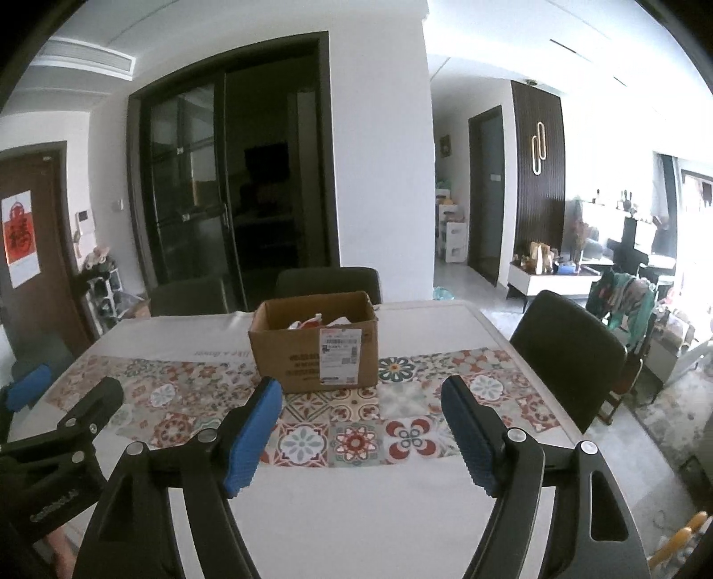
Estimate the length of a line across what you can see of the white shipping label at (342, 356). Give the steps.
Real size: about 7.4 cm
Edges: (319, 356), (359, 356)
Size in pixels = 359 - 319 = 40 px
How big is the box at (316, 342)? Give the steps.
Real size: about 23.1 cm
Edges: (252, 348), (377, 337)
Size in pixels = sqrt((377 - 252)^2 + (348 - 337)^2) = 125 px
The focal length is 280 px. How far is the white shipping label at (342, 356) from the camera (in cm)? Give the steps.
Distance = focal length * real size / size in pixels = 280 * 7.4 / 40 = 51.8 cm
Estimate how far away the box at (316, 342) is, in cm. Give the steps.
Distance = focal length * real size / size in pixels = 280 * 23.1 / 125 = 51.7 cm
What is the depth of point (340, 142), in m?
1.38
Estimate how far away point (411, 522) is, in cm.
28.0
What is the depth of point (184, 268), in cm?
177.9
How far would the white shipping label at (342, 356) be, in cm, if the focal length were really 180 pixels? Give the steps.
Distance = focal length * real size / size in pixels = 180 * 7.4 / 40 = 33.3 cm
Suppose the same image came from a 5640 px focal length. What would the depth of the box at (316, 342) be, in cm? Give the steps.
Distance = focal length * real size / size in pixels = 5640 * 23.1 / 125 = 1042.3 cm
